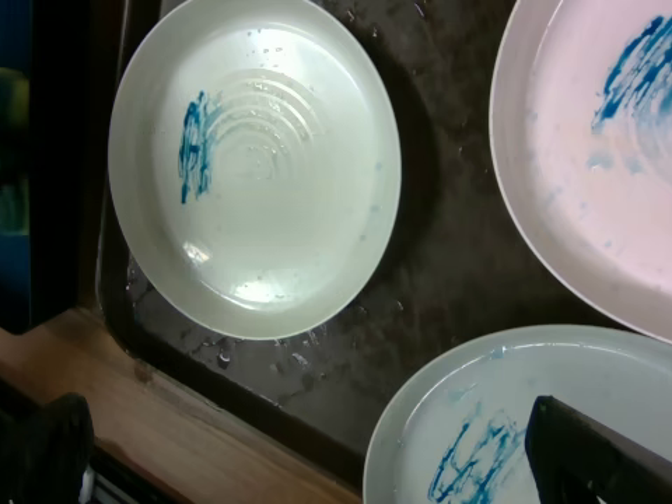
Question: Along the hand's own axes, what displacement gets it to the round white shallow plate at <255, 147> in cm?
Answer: 3.1 centimetres left, 1.8 centimetres up and 18.3 centimetres forward

